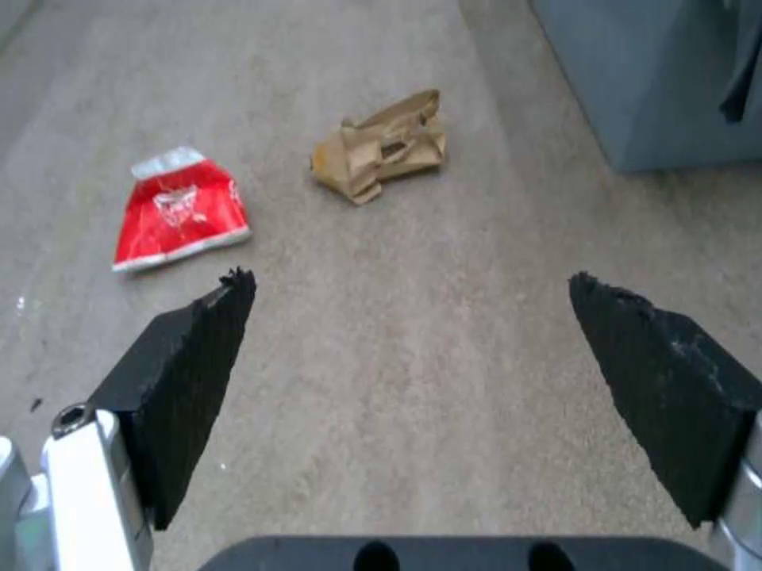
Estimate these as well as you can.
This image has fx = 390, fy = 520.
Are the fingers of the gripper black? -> Yes, the fingers of the gripper are black.
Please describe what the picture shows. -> Two black gripper fingers extend over a greyish-beige floor on which a red and white packet and a piece of brown paper lie, with part of a blue-grey object at the upper right.
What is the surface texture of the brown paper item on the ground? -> It is crumpled, with many creases and folds.
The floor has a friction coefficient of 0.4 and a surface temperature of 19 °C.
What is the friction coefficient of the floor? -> It is 0.4.
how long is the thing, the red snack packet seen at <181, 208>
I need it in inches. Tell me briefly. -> Around 5.6 inches long.
